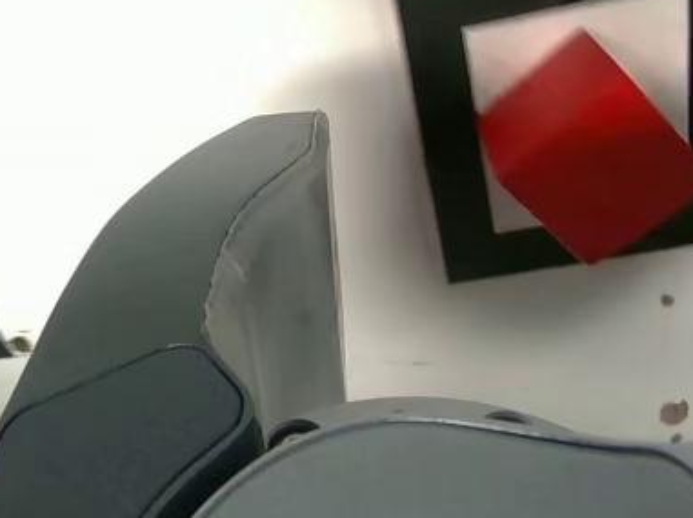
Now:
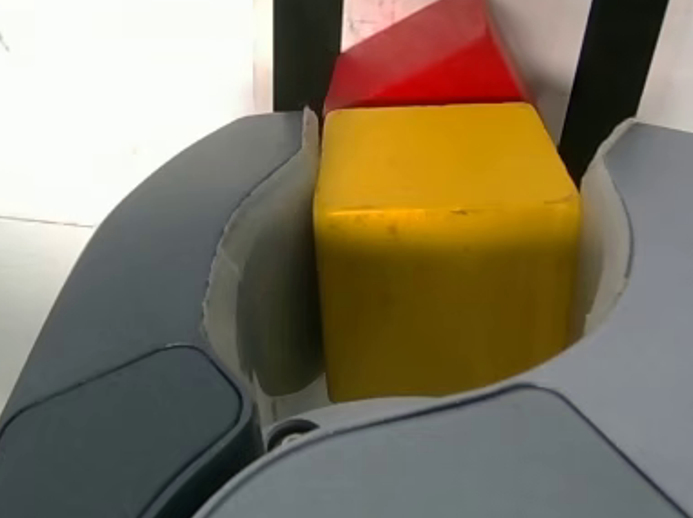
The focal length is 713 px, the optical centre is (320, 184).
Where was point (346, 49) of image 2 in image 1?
[483, 110]
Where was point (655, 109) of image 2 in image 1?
out of view
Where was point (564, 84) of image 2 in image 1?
[679, 88]
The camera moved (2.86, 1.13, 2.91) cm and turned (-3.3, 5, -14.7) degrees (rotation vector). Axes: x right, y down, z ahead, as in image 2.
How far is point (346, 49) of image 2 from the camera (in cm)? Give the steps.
Same point in image 1: (483, 110)
Lens distortion: small
With the camera's turn undone = (483, 110) rotated by (3.3, -5, 14.7) degrees = (438, 106)
Parallax in x = 438 - 346 = 92 px
Pixels from centre = 438 - 320 = 118 px
Depth = (focal length * move right - pixels from centre * move ahead) / parallax = (713 * 2.86 - 118 * 2.91) / 92 = (2039.18 - 343.38) / 92 = 1695.8 / 92 = 18.4 cm
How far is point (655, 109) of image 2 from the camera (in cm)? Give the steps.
Same point in image 1: out of view, so can't triangulate
Estimated depth ~ 18.7 cm
